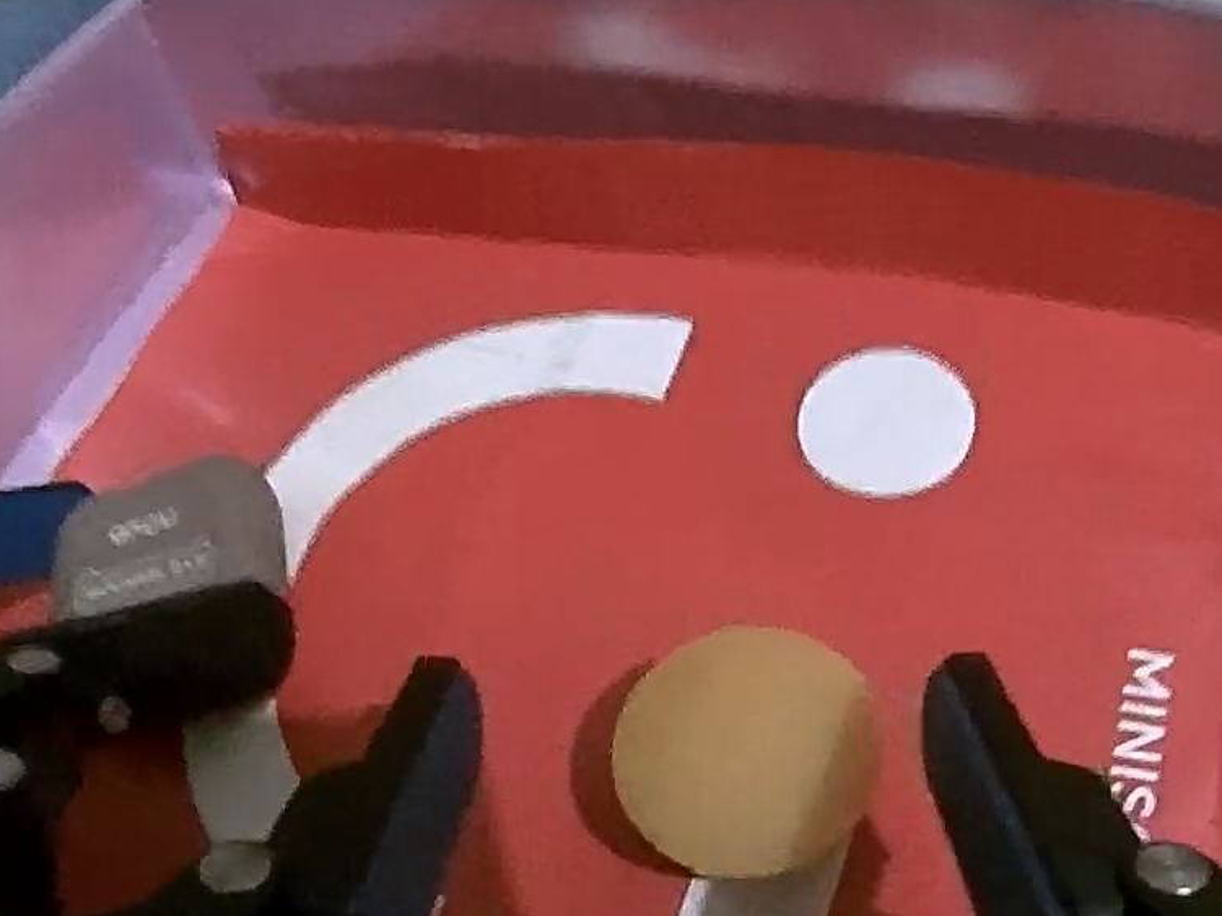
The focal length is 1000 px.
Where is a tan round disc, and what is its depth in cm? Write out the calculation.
Position in the image: (744, 744)
Edge pixels: (614, 752), (876, 752)
Size in pixels = 876 - 614 = 262 px
Real size ≈ 3.7 cm
Depth = focal length · real size / size in pixels = 1000 · 3.7 / 262 = 14.1 cm
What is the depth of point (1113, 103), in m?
0.166
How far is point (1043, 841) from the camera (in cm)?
8.1
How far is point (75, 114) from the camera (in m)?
0.207
